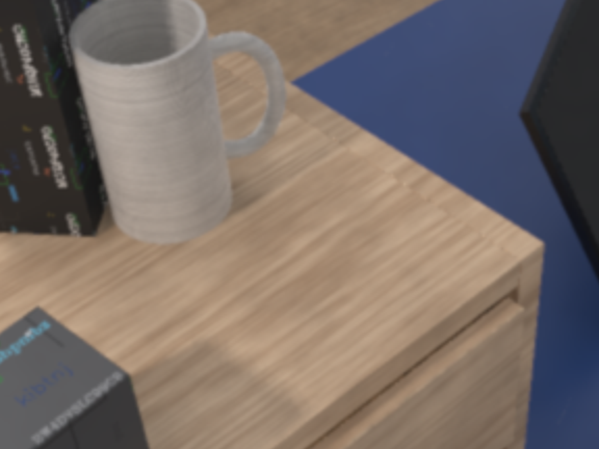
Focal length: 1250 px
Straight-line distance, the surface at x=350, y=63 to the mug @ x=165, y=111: 67.5 centimetres.
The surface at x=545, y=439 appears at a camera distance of 91.0 centimetres.
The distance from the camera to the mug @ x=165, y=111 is 61.4 centimetres.
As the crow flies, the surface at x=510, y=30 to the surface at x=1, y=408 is 90.1 centimetres.
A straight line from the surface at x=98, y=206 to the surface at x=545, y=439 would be 40.6 centimetres long.
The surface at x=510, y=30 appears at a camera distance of 129.2 centimetres.
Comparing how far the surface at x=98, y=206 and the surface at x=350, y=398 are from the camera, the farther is the surface at x=98, y=206.
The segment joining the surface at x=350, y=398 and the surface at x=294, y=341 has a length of 4.2 centimetres.
